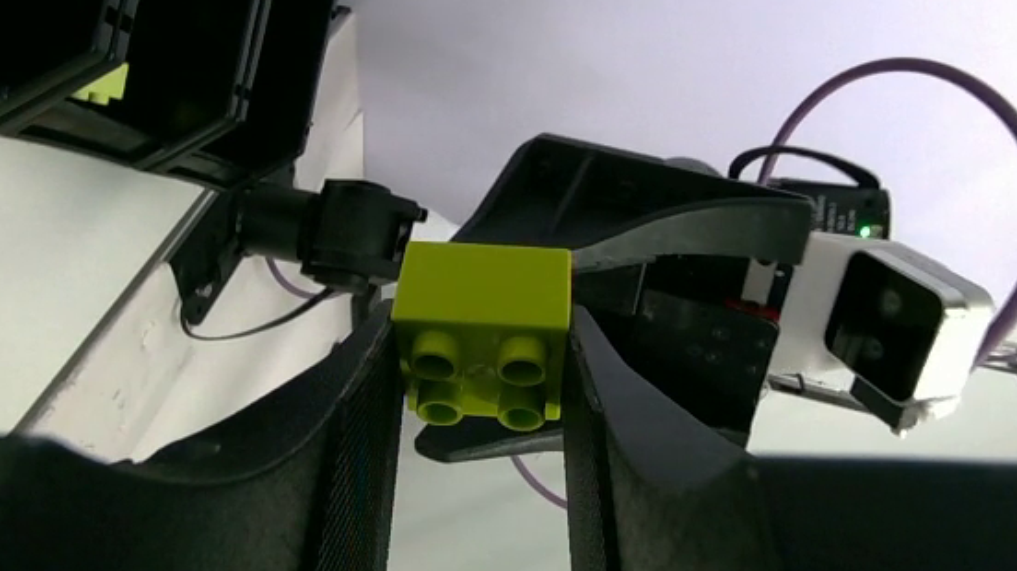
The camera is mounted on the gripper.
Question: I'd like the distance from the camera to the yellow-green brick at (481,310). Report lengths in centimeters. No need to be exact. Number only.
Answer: 12

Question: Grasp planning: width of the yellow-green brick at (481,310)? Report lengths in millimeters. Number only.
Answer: 29

